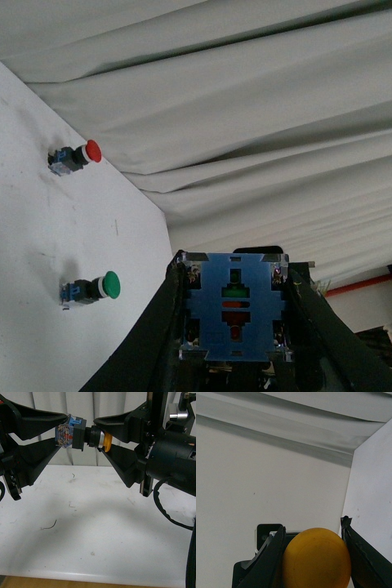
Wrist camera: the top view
- If you stretched a string from the point at (302,79) straight to the green button @ (93,287), how long would it be?
- 486 mm
- is the red button @ (77,157) nearer to camera compared to the green button @ (93,287)
(yes/no)
- no
- In this picture, how far from the camera is the point at (302,79)?
- 579 mm
- What's the depth to the point at (272,258)?
- 91 mm
- Distance of the point at (187,42) from the lens?
- 456 mm
- How far off is the point at (54,22) from whoever took this picture?
- 402 mm
- Could you tell me how far apart the red button @ (77,157) and the point at (163,289) really are?
- 457 mm
- Between the point at (114,44) and the point at (187,42), how far is it?
- 102 mm
